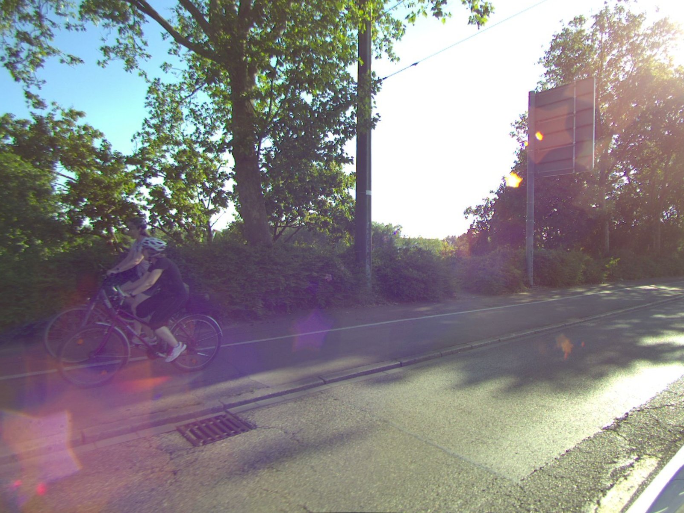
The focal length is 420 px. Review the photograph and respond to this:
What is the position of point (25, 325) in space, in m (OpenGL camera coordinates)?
(-4.79, -1.00, -6.62)

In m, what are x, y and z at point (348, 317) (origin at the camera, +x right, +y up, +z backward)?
(0.14, -1.21, -8.78)

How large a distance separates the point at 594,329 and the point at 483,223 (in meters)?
18.6

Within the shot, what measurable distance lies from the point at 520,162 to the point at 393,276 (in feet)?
63.3

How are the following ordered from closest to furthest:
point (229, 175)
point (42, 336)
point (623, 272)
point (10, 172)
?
point (42, 336), point (10, 172), point (229, 175), point (623, 272)

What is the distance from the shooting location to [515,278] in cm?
1569

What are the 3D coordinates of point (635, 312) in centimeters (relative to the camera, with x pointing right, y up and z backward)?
(761, -140, -1077)

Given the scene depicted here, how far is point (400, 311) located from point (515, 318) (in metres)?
2.51

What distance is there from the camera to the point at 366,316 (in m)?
9.04

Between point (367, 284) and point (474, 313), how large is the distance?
2.87 m

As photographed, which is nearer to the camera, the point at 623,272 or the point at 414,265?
the point at 414,265

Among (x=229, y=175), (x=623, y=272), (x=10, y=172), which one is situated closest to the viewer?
(x=10, y=172)

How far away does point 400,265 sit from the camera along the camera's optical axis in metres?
12.3

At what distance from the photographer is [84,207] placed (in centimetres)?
1189

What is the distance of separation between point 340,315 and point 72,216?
9.95 metres

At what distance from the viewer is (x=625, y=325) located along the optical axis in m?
8.83

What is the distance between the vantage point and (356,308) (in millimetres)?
10079

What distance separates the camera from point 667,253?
1262 inches

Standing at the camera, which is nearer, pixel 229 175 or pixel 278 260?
pixel 278 260

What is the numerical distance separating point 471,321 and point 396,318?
60.7 inches

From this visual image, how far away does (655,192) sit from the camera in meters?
38.7

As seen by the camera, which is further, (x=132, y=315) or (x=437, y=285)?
(x=437, y=285)

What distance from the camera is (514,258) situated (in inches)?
660
